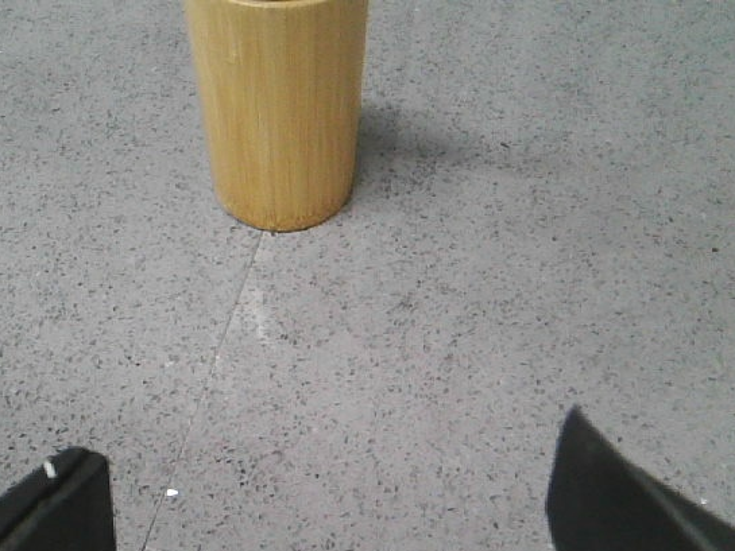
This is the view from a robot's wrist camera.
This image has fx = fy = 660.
1. Estimate the sideways and vertical offset of the tall tan bamboo cylinder holder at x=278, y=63 from the gripper's line of sight. Answer in centimetres.
1.9 centimetres to the left / 6.9 centimetres up
2. Tell me whether the jaws would still fall short of the tall tan bamboo cylinder holder once pushed 40 centimetres along their axis. (Y/N)
N
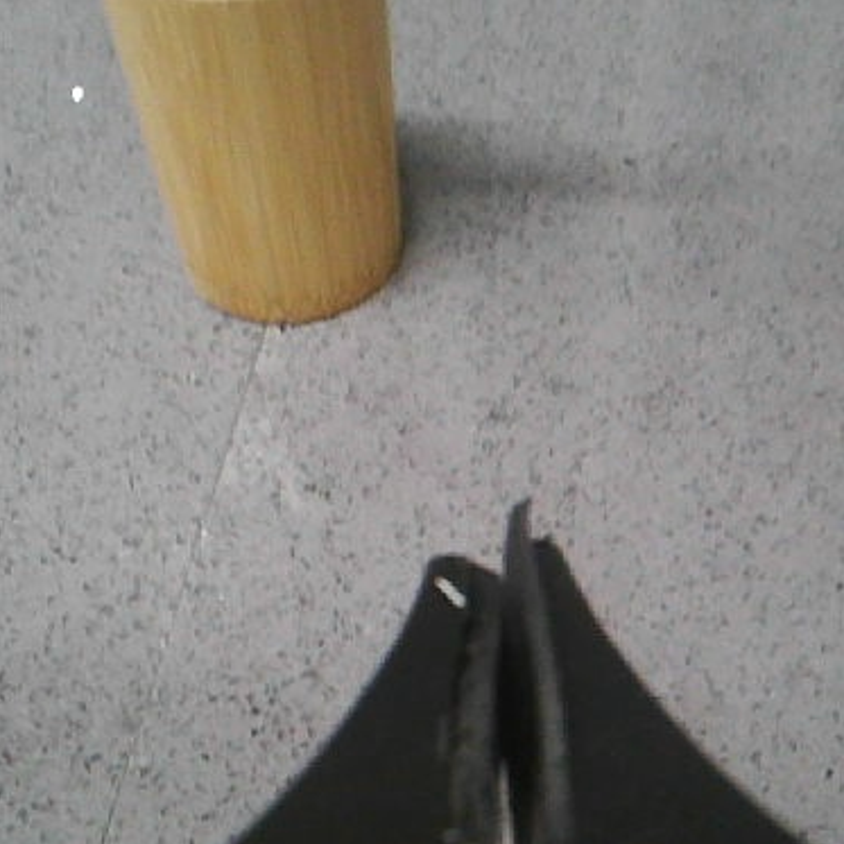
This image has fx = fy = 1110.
3. Estimate the sideways and vertical offset of the tall tan bamboo cylinder holder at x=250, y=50 from the gripper's line of sight. Answer in centimetres.
6.6 centimetres to the left / 3.6 centimetres up
4. Tell me whether the jaws would still fall short of the tall tan bamboo cylinder holder once pushed 9.6 centimetres along their axis. (Y/N)
Y
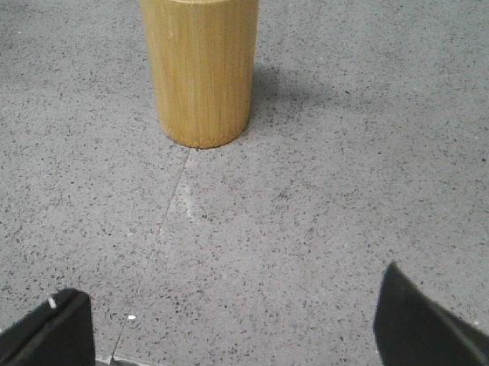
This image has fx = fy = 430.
5. Estimate the sideways and vertical offset of the tall tan bamboo cylinder holder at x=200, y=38 from the gripper's line of sight. Answer in centimetres.
1.9 centimetres to the left / 7.0 centimetres up
6. Tell me whether the jaws would still fall short of the tall tan bamboo cylinder holder once pushed 30 centimetres along their axis. (Y/N)
N
